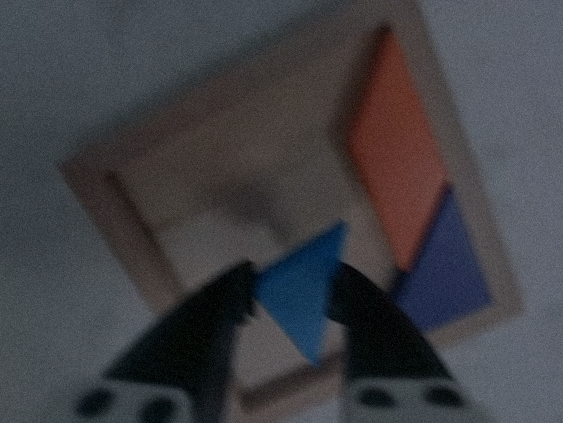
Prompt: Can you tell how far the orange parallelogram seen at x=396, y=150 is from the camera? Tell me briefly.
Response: I'd estimate 12.2 cm.

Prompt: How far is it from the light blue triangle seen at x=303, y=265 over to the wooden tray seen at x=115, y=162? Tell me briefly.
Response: Straight line: 6.6 cm.

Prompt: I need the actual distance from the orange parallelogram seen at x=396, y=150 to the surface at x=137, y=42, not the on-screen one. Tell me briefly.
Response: Roughly 8.3 cm in a straight line.

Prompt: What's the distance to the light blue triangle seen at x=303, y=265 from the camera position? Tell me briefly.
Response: I'd say 11.4 cm.

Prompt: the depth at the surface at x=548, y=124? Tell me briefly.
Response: It's about 13.0 cm away.

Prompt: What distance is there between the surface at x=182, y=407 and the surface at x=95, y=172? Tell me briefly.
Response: Best guess: 8.2 cm.

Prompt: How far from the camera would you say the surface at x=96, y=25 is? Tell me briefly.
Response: Approximately 11.5 cm.

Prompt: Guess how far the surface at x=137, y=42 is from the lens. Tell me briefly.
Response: I'd say 11.7 cm.

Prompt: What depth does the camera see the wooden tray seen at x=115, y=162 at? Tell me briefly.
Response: Roughly 12.2 cm from the viewpoint.

